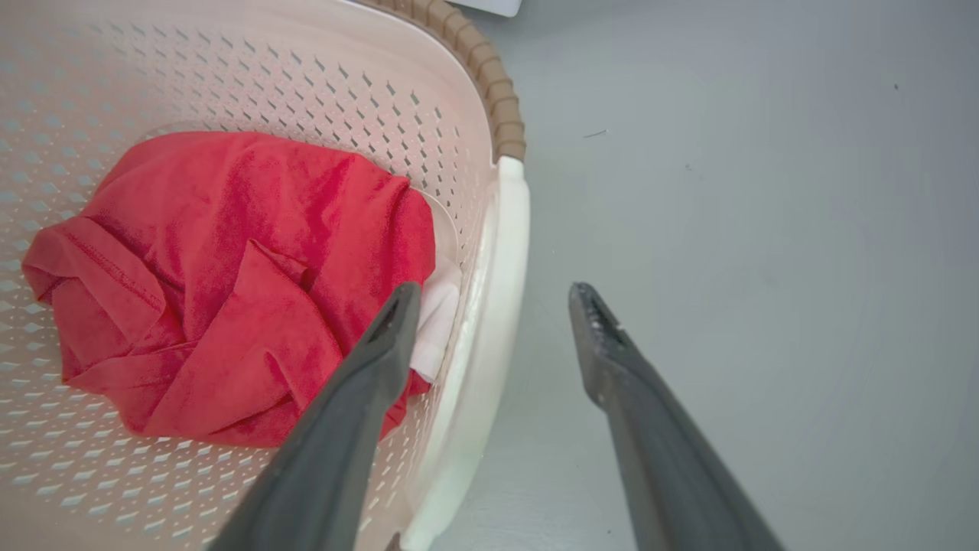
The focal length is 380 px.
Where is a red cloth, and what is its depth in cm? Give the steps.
Pixel: (230, 230)
Edges: (108, 396), (325, 149)
Apparent size = √((325 - 108)² + (396 - 149)²) = 329 px
True size ≈ 17.7 cm
Depth = focal length · true size / apparent size = 380 · 17.7 / 329 = 20.4 cm
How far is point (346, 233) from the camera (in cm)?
22.6
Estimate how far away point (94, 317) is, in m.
0.197
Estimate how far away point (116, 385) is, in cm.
18.7
